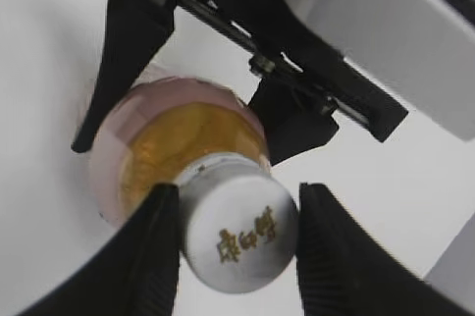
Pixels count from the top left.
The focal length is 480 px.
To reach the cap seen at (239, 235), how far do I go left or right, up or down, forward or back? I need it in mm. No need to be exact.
left 0, down 0, back 4
